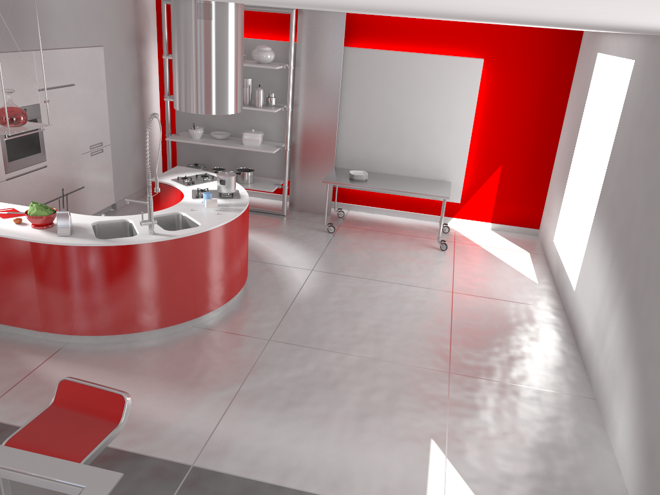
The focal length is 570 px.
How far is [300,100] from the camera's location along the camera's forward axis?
7396 mm

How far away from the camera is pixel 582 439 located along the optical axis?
392cm

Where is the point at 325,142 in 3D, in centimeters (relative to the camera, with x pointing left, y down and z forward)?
(6, -138, 752)

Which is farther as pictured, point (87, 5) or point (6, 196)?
point (87, 5)

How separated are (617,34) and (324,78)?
336 cm

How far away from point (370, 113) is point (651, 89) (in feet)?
12.2

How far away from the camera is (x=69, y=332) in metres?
4.48

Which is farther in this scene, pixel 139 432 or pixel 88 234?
pixel 88 234

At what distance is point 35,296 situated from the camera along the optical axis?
4.40 metres

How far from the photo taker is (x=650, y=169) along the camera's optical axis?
12.9 feet

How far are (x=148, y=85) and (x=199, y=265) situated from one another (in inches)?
164

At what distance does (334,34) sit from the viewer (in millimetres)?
7016

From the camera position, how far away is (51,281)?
4.32 m

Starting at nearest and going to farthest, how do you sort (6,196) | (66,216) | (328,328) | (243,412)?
1. (243,412)
2. (66,216)
3. (328,328)
4. (6,196)

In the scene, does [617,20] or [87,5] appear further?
[87,5]

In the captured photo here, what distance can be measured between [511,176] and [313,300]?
354cm

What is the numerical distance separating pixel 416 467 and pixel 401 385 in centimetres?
85

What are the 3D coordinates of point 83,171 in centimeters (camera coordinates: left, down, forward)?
(289, -90, 670)

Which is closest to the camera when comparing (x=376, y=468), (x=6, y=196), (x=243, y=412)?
(x=376, y=468)

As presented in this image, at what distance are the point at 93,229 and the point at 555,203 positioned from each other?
17.0 ft

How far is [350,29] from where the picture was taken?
7308mm

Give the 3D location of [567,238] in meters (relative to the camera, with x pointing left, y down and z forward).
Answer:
(-2.77, -0.10, 6.67)

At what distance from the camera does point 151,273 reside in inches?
176
